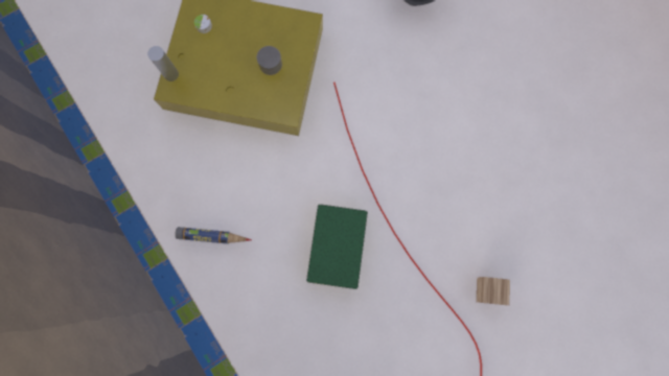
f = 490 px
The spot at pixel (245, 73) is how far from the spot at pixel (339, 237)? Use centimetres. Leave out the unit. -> 27.8
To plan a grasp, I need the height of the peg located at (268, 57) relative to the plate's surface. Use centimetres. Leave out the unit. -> 2.4
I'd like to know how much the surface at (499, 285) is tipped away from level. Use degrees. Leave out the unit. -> 0
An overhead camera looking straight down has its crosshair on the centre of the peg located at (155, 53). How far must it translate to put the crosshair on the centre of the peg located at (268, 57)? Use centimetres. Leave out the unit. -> 14.6
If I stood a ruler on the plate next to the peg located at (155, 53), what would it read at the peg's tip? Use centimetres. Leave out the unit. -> 6.8
